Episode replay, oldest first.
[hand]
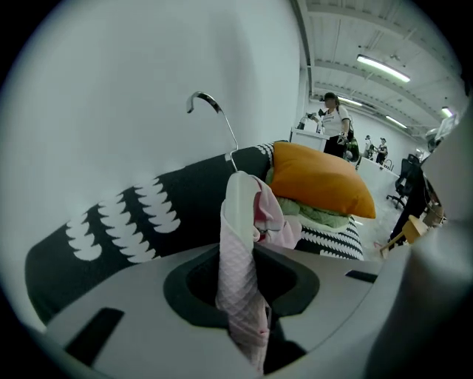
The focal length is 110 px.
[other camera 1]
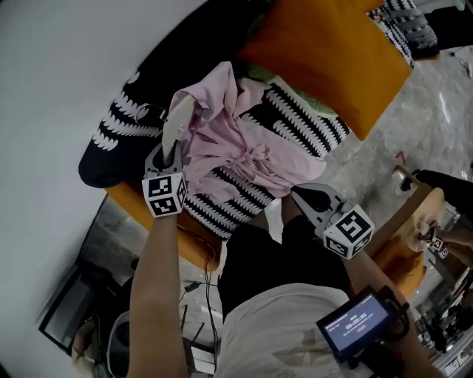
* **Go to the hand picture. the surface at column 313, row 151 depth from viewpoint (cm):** 43.8
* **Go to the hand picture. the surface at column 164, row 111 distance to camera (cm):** 18.2
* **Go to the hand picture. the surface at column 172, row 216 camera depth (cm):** 18.3
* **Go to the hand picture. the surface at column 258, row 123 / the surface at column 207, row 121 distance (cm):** 35.4
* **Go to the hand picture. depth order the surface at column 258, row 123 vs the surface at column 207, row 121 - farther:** surface at column 258, row 123
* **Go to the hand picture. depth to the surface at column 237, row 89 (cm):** 33.0
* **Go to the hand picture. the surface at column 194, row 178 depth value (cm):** 22.3
